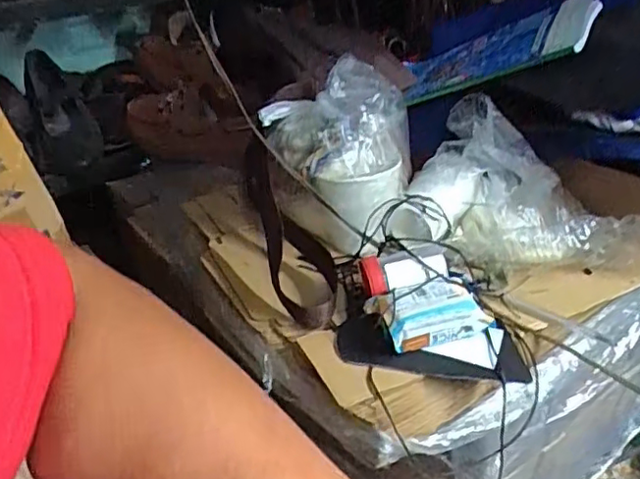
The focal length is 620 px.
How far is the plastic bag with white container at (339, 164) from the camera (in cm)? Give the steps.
Edge pixels: (392, 83), (283, 212)
Actual size ≈ 16.7 cm
Size in pixels = √((392 - 283)² + (212 - 83)²) = 169 px
Distance = focal length · actual size / size in pixels = 620 · 16.7 / 169 = 61.3 cm
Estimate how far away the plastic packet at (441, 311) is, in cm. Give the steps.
Edge pixels: (394, 345), (493, 318)
Actual size ≈ 8.5 cm
Size in pixels = √((493 - 394)² + (345 - 318)²) = 103 px
Distance = focal length · actual size / size in pixels = 620 · 8.5 / 103 = 51.2 cm
